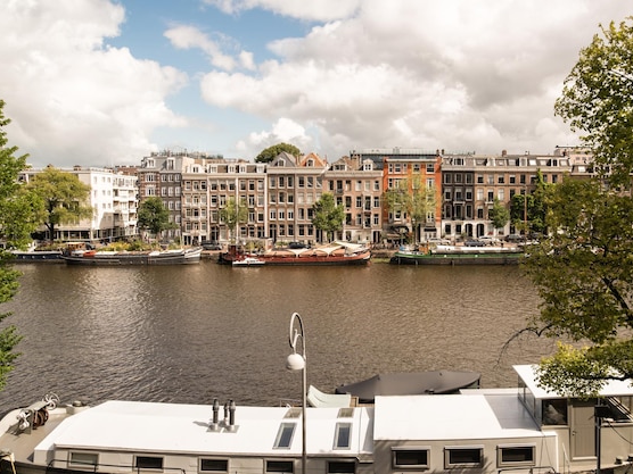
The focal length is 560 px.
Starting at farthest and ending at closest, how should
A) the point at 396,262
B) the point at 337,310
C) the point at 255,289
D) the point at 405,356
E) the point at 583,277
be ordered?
the point at 396,262, the point at 255,289, the point at 337,310, the point at 405,356, the point at 583,277

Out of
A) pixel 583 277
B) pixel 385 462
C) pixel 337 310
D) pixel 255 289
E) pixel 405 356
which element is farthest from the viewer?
pixel 255 289

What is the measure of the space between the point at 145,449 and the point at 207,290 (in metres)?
38.7

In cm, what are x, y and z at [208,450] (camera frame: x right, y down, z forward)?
(-313, 624, 1643)

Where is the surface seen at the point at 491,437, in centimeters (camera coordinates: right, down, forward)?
(497, 570, 1586)

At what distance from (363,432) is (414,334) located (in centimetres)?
2018

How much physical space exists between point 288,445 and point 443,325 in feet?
79.2

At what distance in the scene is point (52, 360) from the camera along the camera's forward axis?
32.7 meters

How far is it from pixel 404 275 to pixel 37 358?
39.6 meters

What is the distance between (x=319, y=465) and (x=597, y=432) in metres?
7.87

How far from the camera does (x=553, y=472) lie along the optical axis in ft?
51.4

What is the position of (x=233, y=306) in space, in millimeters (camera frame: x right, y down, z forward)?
(-6826, 5752, 46618)

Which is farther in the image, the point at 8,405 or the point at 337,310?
the point at 337,310

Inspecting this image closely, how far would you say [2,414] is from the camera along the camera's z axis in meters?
23.1

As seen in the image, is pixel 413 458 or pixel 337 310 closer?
pixel 413 458

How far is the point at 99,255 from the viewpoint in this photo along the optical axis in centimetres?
7813

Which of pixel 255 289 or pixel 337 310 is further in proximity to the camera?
pixel 255 289

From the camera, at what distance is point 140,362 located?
32463 mm

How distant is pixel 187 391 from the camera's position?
2768cm

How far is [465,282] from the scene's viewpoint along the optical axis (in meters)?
57.0

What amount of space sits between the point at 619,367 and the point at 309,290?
133ft

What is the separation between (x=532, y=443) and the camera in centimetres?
1582

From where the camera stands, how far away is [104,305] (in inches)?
1910
